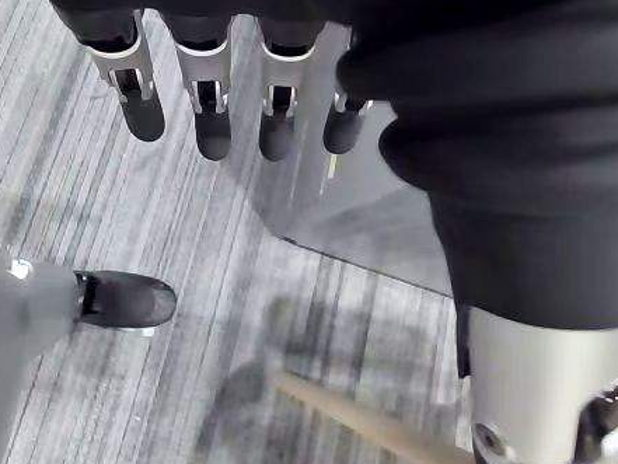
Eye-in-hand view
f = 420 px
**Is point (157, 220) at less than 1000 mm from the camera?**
yes

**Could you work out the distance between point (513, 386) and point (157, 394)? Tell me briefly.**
The distance is about 543 mm.

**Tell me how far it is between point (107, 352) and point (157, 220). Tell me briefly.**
175 mm or so.

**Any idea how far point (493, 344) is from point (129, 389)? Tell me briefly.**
Somewhere around 547 mm.

